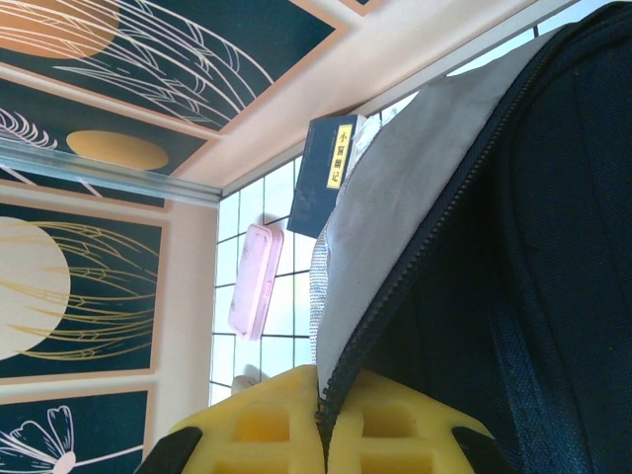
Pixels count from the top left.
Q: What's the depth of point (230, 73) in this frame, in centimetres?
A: 51.6 centimetres
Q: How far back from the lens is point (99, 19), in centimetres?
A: 42.5 centimetres
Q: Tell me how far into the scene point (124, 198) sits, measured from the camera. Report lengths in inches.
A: 32.8 inches
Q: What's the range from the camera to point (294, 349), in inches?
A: 24.0 inches
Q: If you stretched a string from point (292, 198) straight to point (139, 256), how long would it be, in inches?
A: 15.4 inches
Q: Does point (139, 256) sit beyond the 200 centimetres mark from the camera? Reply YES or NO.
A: NO
